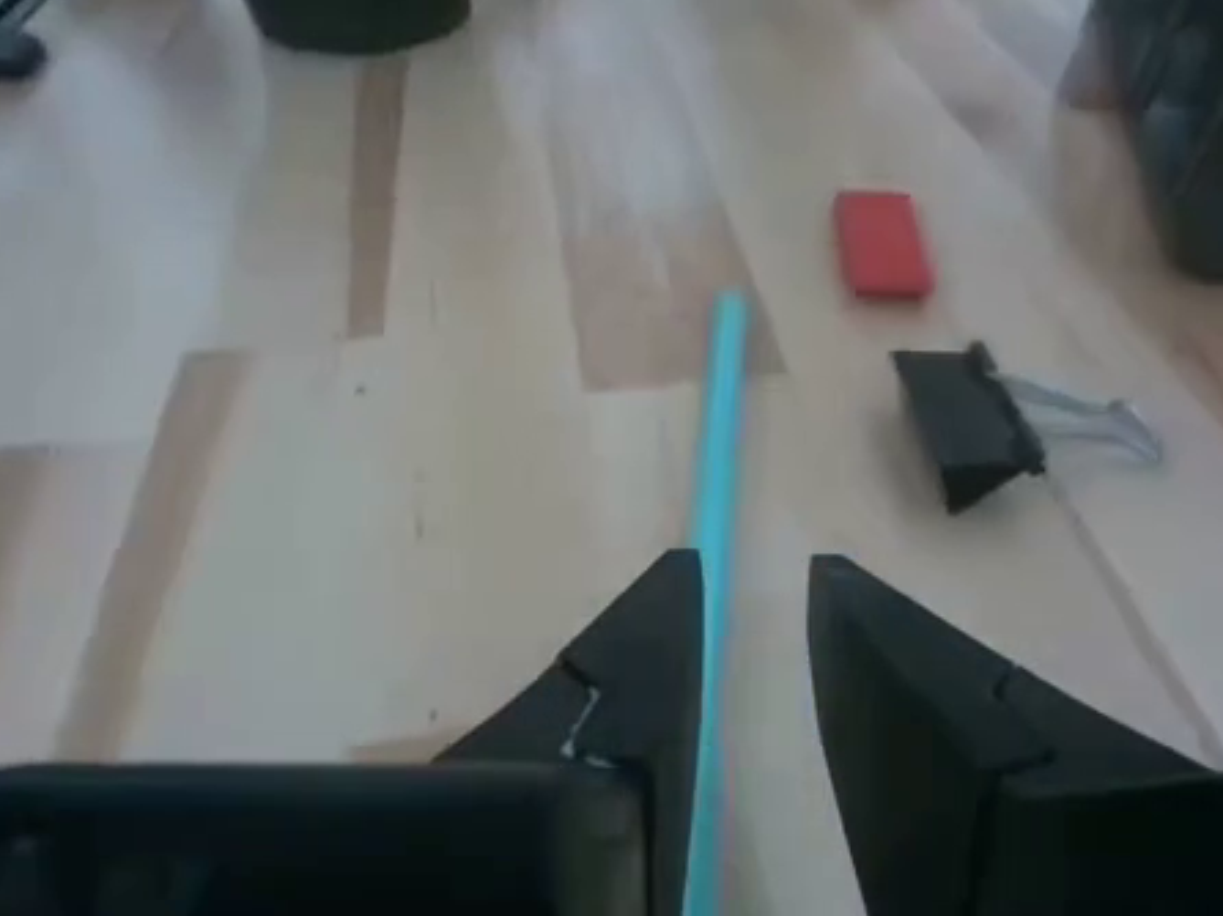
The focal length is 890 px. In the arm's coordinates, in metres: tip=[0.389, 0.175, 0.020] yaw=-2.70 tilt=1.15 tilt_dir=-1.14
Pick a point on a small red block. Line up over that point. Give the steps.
Small red block: pixel (884, 264)
Where the gripper would land: (733, 734)
Gap right in the image: about 0.043 m
Gap up in the image: about 0.120 m
Image right, in the arm's axes = (cos(yaw), sin(yaw)) = (cos(-2.70), sin(-2.70)) = (-0.904, -0.427)
Image up, in the arm's axes = (-sin(yaw), cos(yaw)) = (0.427, -0.904)
Move = gap right * image right + gap up * image up = 0.043 * (-0.904, -0.427) + 0.120 * (0.427, -0.904) = (0.012, -0.127) m
New position = tip + move = (0.389, 0.175) + (0.012, -0.127) = (0.401, 0.048) m
Distance to move = sqrt(0.012^2 + (-0.127)^2) = 0.128 m
Lined up before the move (within 0.02 m)? 0.128 >= 0.02, so no
